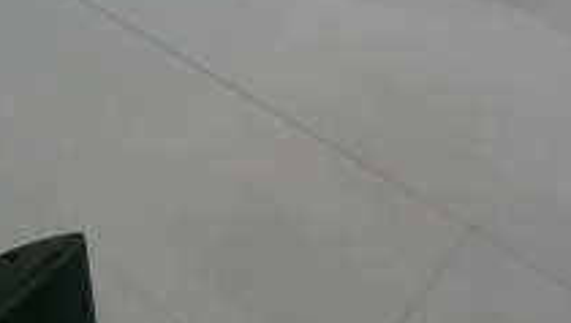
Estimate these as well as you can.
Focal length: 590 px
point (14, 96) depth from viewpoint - 282 millimetres
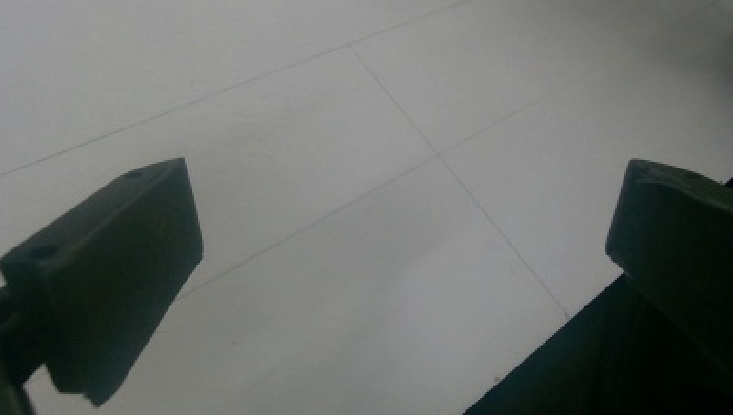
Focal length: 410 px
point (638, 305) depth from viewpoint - 208 millimetres
